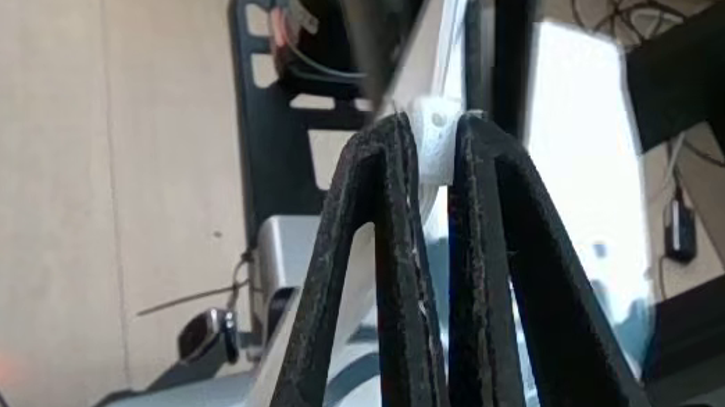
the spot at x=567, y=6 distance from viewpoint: 71.0 inches
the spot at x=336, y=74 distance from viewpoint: 25.4 inches
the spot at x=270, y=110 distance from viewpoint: 25.0 inches
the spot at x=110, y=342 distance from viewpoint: 44.3 inches
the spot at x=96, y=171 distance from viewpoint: 49.7 inches
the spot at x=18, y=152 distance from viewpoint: 48.5 inches
